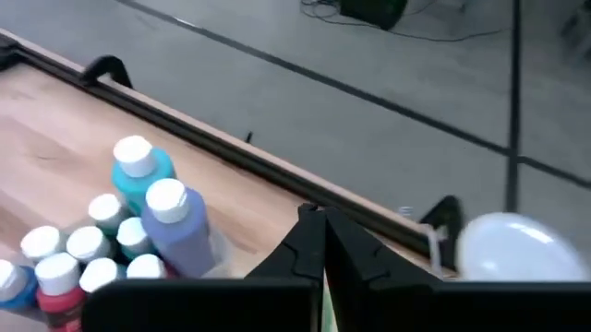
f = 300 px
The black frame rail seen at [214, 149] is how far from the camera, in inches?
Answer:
17.5 in
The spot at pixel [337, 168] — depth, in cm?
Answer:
157.8 cm
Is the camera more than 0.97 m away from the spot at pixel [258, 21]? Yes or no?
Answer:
yes
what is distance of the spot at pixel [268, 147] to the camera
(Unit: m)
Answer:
1.610 m
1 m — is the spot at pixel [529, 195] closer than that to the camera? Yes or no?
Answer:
no
